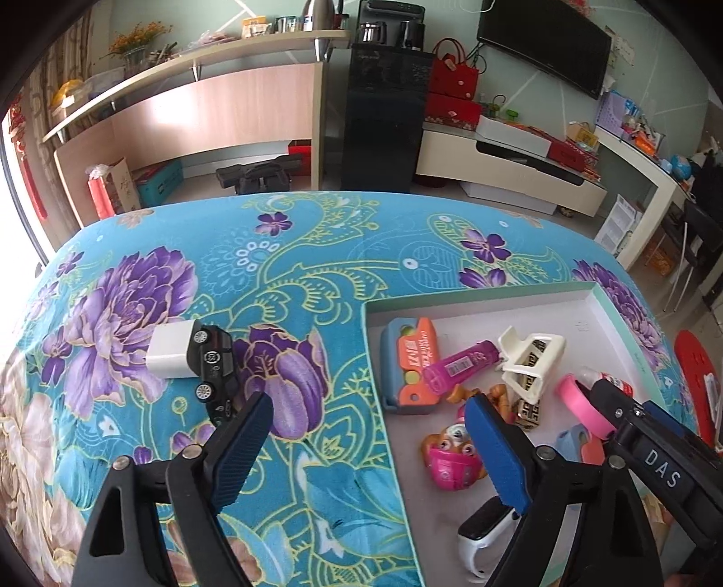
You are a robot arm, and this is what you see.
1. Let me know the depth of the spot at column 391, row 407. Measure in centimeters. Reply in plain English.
The camera sees the spot at column 391, row 407 at a depth of 17.0cm.
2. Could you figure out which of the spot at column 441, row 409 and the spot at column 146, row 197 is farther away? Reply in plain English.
In terms of distance to the camera, between the spot at column 441, row 409 and the spot at column 146, row 197 the larger belongs to the spot at column 146, row 197.
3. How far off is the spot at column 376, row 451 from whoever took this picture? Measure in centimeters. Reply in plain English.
The distance between the lens and the spot at column 376, row 451 is 16.4cm.
